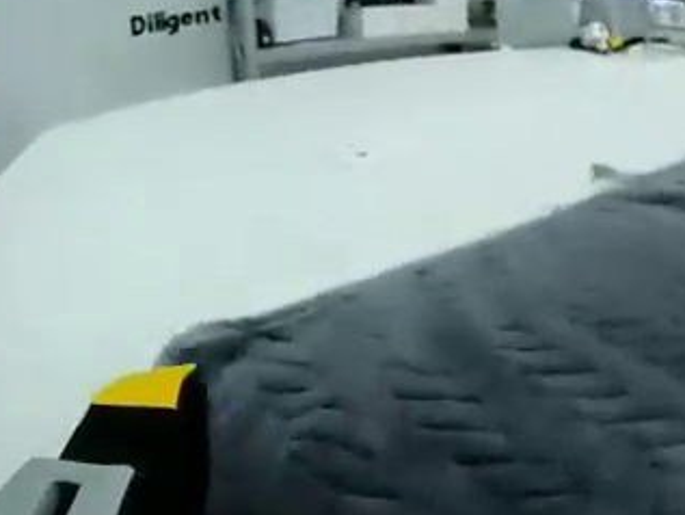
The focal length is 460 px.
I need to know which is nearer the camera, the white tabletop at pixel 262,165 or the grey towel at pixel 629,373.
grey towel
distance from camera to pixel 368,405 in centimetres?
17.2
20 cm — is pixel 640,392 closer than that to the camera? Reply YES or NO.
YES.
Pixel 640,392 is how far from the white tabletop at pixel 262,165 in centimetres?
38.0
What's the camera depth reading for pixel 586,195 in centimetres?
30.5
